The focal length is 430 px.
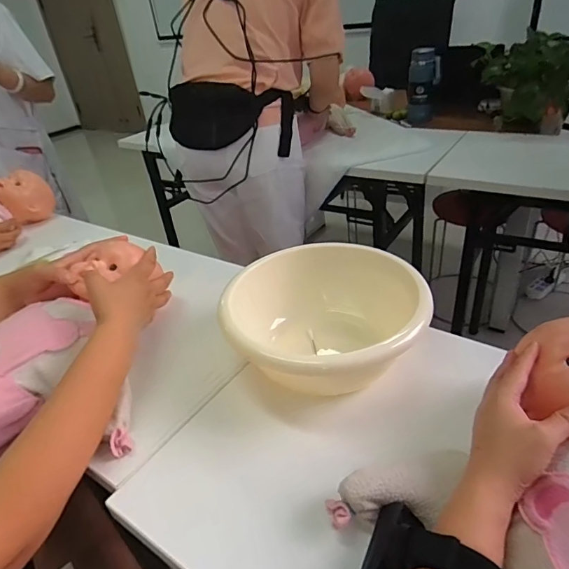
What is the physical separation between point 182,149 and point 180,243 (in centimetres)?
83.7

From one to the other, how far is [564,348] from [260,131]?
856 millimetres

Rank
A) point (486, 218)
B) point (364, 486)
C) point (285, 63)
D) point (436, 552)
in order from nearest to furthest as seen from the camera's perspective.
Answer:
1. point (436, 552)
2. point (364, 486)
3. point (285, 63)
4. point (486, 218)

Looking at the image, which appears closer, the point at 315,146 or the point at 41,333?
the point at 41,333

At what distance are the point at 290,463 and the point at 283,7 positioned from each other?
103.0cm

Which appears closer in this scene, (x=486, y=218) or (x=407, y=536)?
(x=407, y=536)

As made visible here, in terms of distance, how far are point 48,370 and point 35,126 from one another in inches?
49.60

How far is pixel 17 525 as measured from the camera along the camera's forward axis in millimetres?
369

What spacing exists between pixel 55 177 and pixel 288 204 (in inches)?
36.16

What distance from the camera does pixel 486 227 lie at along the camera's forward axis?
1.29 m

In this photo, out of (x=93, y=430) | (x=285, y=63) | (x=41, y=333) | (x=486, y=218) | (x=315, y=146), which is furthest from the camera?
(x=315, y=146)

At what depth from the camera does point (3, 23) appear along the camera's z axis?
131.6cm

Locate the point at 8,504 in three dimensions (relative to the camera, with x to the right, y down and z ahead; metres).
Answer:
(-0.233, 0.185, 0.370)

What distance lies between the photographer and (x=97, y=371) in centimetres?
46.9

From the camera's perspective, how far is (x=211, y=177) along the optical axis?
3.708ft

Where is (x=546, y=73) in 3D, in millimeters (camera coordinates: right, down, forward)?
(753, -604, 1223)

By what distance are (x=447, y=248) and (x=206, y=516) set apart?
5.791ft

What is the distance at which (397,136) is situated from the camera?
1.41m

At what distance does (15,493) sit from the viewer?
0.38 m

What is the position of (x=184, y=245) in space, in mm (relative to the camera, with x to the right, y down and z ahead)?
(-441, -173, 1936)

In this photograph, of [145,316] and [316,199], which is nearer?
[145,316]

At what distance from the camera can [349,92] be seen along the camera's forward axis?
1924mm

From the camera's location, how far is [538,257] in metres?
2.06
